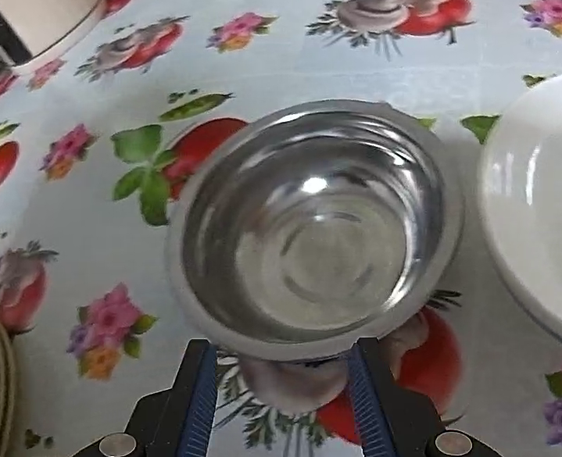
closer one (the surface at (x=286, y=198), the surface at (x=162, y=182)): The surface at (x=286, y=198)
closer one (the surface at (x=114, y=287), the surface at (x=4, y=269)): The surface at (x=114, y=287)
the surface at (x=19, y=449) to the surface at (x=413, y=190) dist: 25.3cm
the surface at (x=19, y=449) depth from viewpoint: 22.5cm
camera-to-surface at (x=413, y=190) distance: 20.7cm
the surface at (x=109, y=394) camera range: 22.7cm
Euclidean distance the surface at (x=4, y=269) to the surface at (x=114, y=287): 11.7cm
